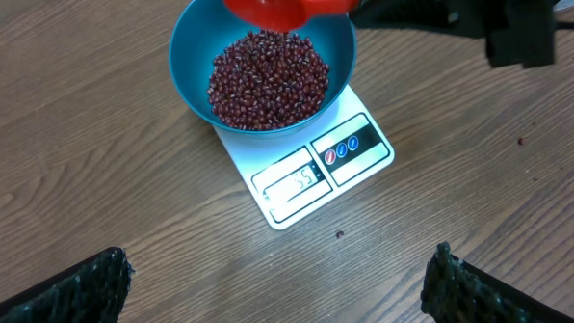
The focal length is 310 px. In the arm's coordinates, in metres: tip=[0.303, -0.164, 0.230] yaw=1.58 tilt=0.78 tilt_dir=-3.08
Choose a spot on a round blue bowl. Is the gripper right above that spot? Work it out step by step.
Round blue bowl: at (208, 29)
Spot straight below the gripper: (291, 261)
Gap right in the image ≈ -0.083 m
Gap up in the image ≈ 0.224 m
Image right, in the arm's axes = (cos(yaw), sin(yaw)) = (cos(1.58), sin(1.58)) = (-0.009, 1.000)
Image up, in the arm's axes = (-sin(yaw), cos(yaw)) = (-1.000, -0.009)
Move = gap right · image right + gap up · image up = -0.083 · (-0.009, 1.000) + 0.224 · (-1.000, -0.009) = (-0.223, -0.085) m
Goal = tip + move = (0.303, -0.164) + (-0.223, -0.085) = (0.080, -0.249) m
Distance to move = √((-0.223)² + (-0.085)²) = 0.239 m
Lined up (within 0.02 m)? 0.239 ≥ 0.02, so no
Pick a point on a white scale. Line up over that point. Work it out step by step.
White scale: at (300, 168)
Spot straight below the gripper: (291, 261)
Gap right in the image ≈ 0.011 m
Gap up in the image ≈ 0.093 m
Image right, in the arm's axes = (cos(yaw), sin(yaw)) = (cos(1.58), sin(1.58)) = (-0.009, 1.000)
Image up, in the arm's axes = (-sin(yaw), cos(yaw)) = (-1.000, -0.009)
Move = gap right · image right + gap up · image up = 0.011 · (-0.009, 1.000) + 0.093 · (-1.000, -0.009) = (-0.093, 0.010) m
Goal = tip + move = (0.303, -0.164) + (-0.093, 0.010) = (0.210, -0.154) m
Distance to move = √((-0.093)² + 0.010²) = 0.094 m
Already lined up (within 0.02 m)? 0.094 ≥ 0.02, so no
